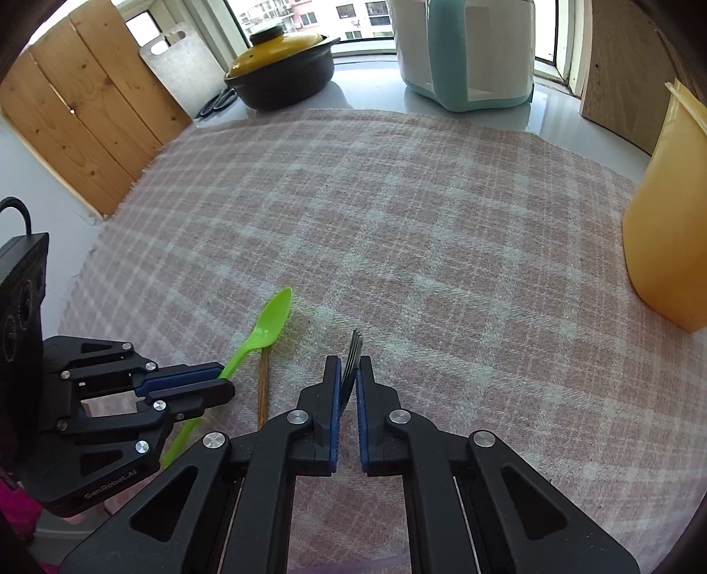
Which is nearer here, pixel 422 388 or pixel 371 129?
pixel 422 388

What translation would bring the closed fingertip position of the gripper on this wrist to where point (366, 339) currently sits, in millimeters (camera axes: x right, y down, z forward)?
(9, -11, 24)

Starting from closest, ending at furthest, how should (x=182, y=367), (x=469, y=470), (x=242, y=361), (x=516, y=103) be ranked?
(x=469, y=470), (x=182, y=367), (x=242, y=361), (x=516, y=103)

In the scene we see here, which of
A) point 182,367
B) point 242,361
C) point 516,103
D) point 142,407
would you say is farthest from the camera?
point 516,103

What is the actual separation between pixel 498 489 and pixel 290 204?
8.75 inches

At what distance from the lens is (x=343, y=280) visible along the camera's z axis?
17.1cm

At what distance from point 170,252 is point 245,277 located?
118mm

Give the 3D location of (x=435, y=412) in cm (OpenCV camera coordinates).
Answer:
(4.5, 6.1, 12.7)

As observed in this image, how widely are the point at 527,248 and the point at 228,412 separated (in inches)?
8.75

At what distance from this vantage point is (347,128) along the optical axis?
0.243 meters

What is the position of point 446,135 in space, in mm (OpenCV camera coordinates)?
(90, -145, 206)

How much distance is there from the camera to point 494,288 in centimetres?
14.5

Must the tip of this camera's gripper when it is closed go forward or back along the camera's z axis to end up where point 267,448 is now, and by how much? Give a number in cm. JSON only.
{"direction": "back", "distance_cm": 6.5}

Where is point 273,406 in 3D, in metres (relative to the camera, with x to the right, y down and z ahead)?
(-0.045, 0.067, 0.148)

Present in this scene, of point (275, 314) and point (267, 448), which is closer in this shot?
point (267, 448)

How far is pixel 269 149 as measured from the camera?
26.0 cm

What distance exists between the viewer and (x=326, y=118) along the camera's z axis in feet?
0.856

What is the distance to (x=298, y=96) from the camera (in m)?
0.298

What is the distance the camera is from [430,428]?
2.88 inches

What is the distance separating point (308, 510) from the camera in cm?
11.7

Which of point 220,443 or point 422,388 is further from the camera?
point 422,388

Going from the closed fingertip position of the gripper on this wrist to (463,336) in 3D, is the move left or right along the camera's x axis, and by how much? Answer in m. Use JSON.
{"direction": "right", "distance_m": 0.062}

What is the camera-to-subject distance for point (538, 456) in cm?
10.0

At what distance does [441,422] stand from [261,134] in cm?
34.5

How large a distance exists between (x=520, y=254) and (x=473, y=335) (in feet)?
0.212

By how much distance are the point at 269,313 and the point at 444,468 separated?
0.128m

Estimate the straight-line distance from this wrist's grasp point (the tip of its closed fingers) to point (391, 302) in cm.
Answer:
4.9
